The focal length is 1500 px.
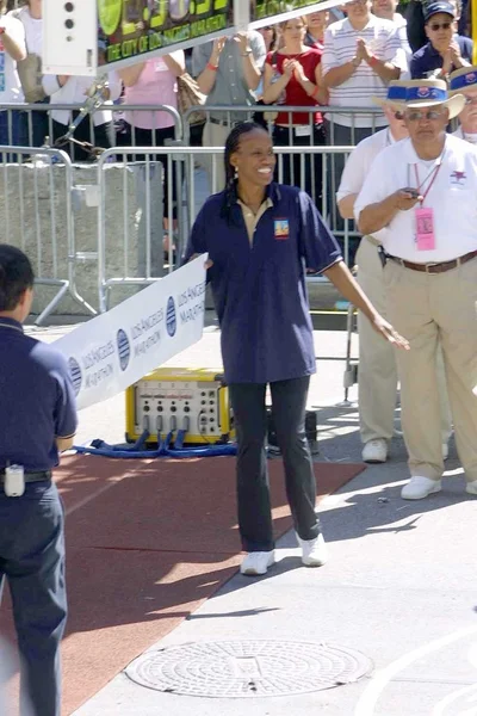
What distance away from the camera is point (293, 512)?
661 cm

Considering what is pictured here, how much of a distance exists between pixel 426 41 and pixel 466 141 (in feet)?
20.0

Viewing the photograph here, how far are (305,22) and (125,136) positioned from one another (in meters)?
2.07

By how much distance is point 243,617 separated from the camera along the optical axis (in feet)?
19.6

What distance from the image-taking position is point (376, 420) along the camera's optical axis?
8594 millimetres

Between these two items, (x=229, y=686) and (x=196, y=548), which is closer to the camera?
(x=229, y=686)

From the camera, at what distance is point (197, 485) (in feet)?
26.4

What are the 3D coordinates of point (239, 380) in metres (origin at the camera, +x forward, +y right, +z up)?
(6.46, 0.00, -0.10)

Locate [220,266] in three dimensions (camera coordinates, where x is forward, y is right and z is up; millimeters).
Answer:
(6543, -81, 399)

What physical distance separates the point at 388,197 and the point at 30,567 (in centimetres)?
347

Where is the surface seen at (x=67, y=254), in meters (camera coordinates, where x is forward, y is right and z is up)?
(12.48, -1.43, 0.86)

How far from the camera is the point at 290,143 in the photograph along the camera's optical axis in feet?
42.0

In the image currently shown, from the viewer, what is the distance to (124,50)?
6496 mm

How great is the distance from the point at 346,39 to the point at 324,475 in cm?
540

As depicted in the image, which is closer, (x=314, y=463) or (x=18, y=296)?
(x=18, y=296)

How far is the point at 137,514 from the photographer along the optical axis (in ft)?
24.6

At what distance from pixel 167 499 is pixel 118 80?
20.7 feet

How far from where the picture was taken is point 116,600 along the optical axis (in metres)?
6.24

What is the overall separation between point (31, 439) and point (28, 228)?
8423mm

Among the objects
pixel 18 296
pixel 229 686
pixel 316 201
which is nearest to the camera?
pixel 18 296

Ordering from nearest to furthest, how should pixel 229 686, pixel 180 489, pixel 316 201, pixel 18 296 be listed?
pixel 18 296 → pixel 229 686 → pixel 180 489 → pixel 316 201

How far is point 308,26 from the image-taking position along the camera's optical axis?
14.3m

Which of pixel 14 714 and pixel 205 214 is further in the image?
pixel 205 214
